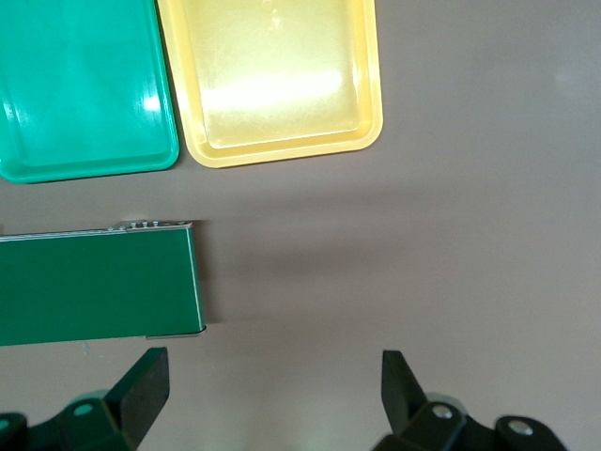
Cam view up-or-down from the gripper's centerline for the yellow tray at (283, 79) = up
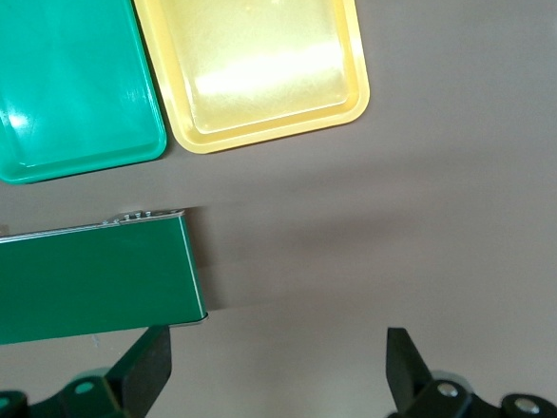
Cam view up-or-down from the gripper's centerline for the yellow tray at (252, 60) = up
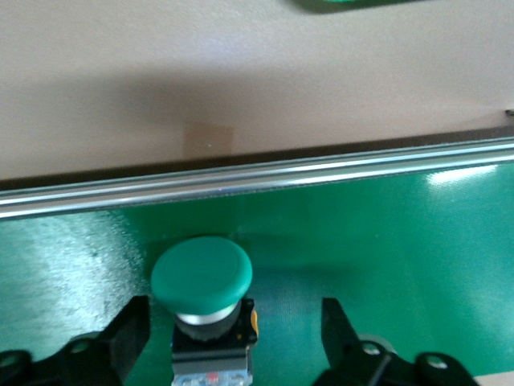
Cam view up-or-down from the gripper's centerline for the green button = up
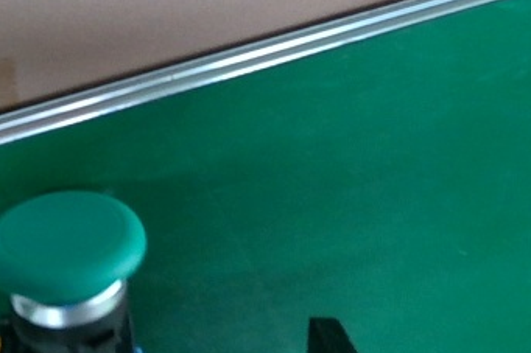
Cam view up-or-down from the gripper's centerline for the green-capped button = up
